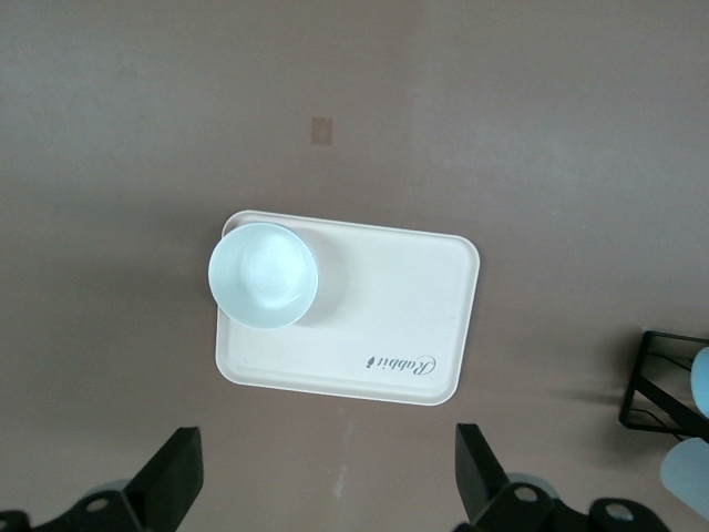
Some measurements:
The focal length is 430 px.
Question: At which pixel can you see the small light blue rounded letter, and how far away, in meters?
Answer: I can't see the small light blue rounded letter here.

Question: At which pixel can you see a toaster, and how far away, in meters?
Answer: The camera can't see the toaster from here.

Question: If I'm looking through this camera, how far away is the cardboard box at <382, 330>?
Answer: This image doesn't seem to have a cardboard box in it.

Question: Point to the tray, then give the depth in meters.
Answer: <377, 321>, 0.533 m

